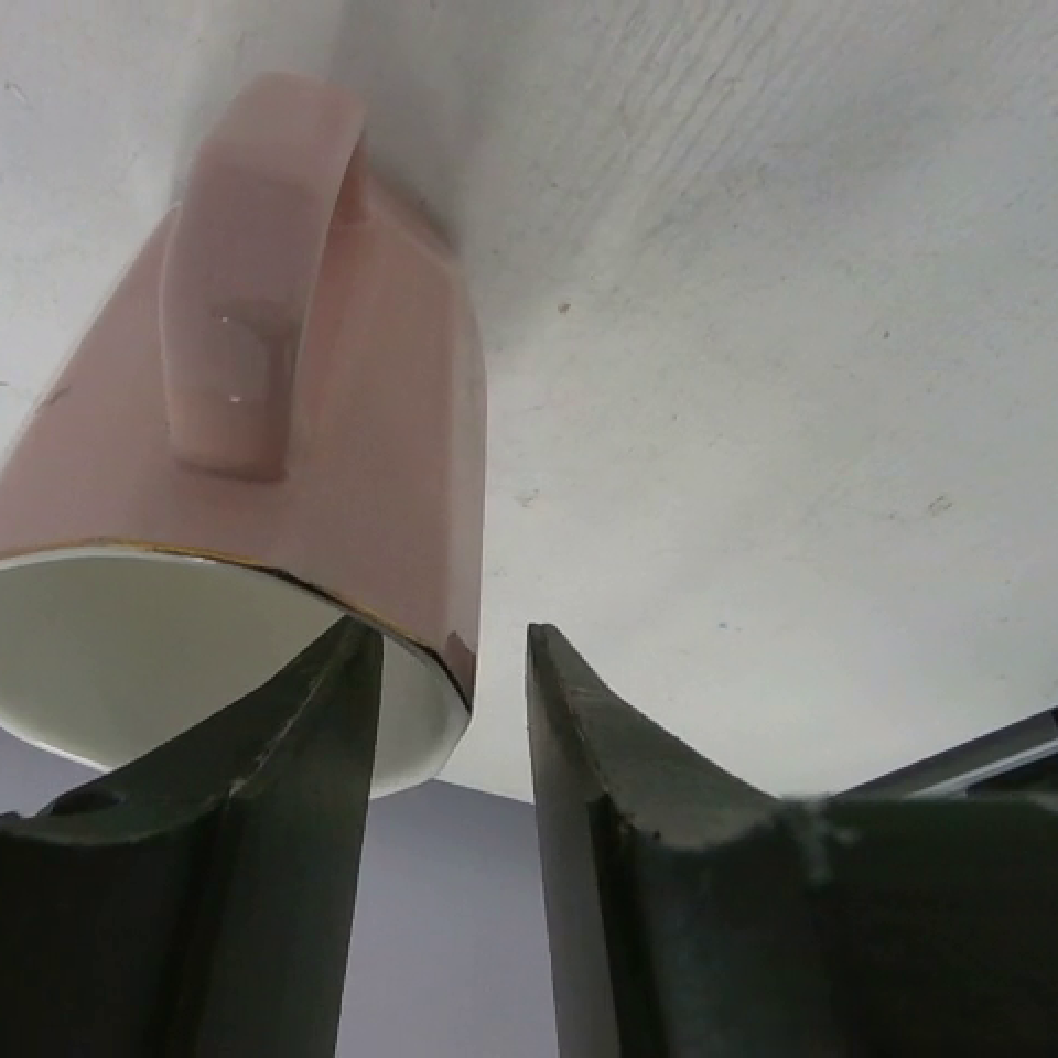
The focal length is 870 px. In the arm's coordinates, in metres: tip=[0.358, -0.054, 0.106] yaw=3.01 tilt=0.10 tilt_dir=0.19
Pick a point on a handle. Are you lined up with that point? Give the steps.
Handle: pixel (278, 170)
Going straight down, the gripper lands at: (449, 638)
Error right in the image ≈ -0.016 m
Error up in the image ≈ 0.081 m
Image right, in the arm's axes = (cos(yaw), sin(yaw)) = (cos(3.01), sin(3.01)) = (-0.991, 0.131)
Image up, in the arm's axes = (-sin(yaw), cos(yaw)) = (-0.131, -0.991)
Move = error right · image right + error up · image up = -0.016 · (-0.991, 0.131) + 0.081 · (-0.131, -0.991) = (0.005, -0.082) m
Goal = tip + move = (0.358, -0.054) + (0.005, -0.082) = (0.363, -0.136) m
Length of the move = √(0.005² + (-0.082)²) = 0.082 m
Lined up (within 0.02 m)? 0.082 ≥ 0.02, so no
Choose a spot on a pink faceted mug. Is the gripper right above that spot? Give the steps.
Pink faceted mug: pixel (245, 468)
Going straight down, the gripper lands at: (449, 638)
Error right in the image ≈ -0.023 m
Error up in the image ≈ 0.049 m
Image right, in the arm's axes = (cos(yaw), sin(yaw)) = (cos(3.01), sin(3.01)) = (-0.991, 0.131)
Image up, in the arm's axes = (-sin(yaw), cos(yaw)) = (-0.131, -0.991)
Move = error right · image right + error up · image up = -0.023 · (-0.991, 0.131) + 0.049 · (-0.131, -0.991) = (0.016, -0.052) m
Goal = tip + move = (0.358, -0.054) + (0.016, -0.052) = (0.374, -0.106) m
Length of the move = √(0.016² + (-0.052)²) = 0.054 m
Lined up (within 0.02 m)? 0.054 ≥ 0.02, so no
